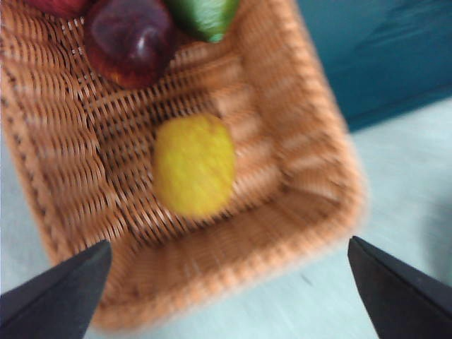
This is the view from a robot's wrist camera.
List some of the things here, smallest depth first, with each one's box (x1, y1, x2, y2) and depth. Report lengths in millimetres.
red fruit: [84, 0, 178, 88]; 204 mm
yellow fruit: [154, 114, 235, 218]; 208 mm
green pepper: [164, 0, 239, 42]; 225 mm
brown wicker basket: [1, 0, 363, 329]; 232 mm
dark teal box: [298, 0, 452, 130]; 290 mm

